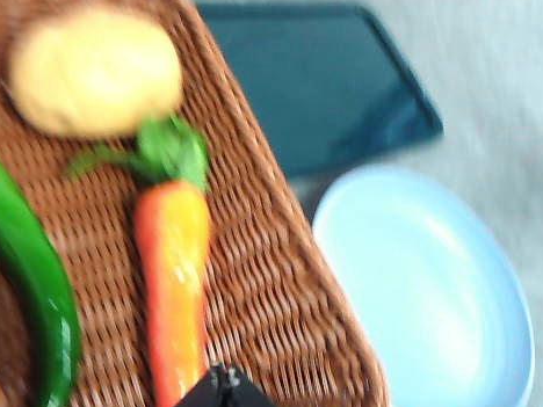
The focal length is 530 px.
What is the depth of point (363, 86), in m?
0.468
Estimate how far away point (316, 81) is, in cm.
44.1
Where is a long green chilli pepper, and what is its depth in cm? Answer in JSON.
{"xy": [8, 245], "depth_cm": 23.6}
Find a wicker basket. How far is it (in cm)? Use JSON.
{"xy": [309, 288], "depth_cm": 28.3}
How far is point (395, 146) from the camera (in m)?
0.456
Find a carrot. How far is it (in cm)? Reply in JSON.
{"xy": [172, 292], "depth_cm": 26.5}
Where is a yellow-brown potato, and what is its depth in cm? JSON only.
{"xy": [94, 72], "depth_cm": 26.0}
